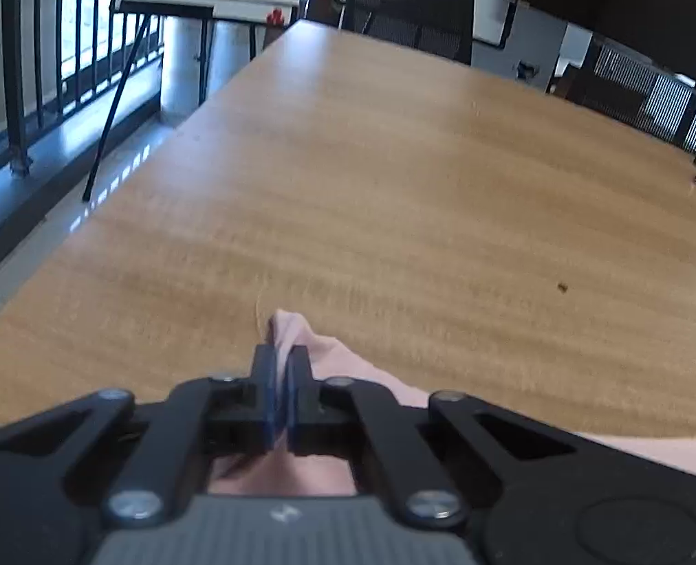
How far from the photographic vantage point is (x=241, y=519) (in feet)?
0.190

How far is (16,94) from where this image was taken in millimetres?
956

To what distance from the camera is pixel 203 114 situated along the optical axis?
354 mm

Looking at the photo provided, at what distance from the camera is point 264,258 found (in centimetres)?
24.5

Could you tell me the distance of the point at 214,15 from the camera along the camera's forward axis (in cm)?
115.9

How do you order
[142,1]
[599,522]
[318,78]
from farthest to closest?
[142,1]
[318,78]
[599,522]

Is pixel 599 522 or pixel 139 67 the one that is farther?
pixel 139 67

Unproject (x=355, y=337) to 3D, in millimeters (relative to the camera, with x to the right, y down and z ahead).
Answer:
(4, 24, 221)

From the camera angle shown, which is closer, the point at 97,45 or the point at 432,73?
the point at 432,73

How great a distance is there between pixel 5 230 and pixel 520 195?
1.034 m

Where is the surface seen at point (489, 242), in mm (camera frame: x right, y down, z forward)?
(90, -24, 313)

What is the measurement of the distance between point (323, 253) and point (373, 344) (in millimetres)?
64

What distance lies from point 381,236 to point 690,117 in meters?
1.642

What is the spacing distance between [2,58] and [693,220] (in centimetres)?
133.0

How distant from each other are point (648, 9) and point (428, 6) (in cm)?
66.2

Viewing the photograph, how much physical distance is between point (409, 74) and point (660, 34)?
1122 millimetres

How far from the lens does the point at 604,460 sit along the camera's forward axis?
0.228ft

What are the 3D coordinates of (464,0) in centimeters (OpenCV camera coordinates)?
(33.6, -75.1, 120.5)

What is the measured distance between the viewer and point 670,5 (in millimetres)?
1090

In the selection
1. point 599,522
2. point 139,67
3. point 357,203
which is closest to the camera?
point 599,522

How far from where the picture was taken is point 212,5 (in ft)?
3.764

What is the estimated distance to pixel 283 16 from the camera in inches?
47.16
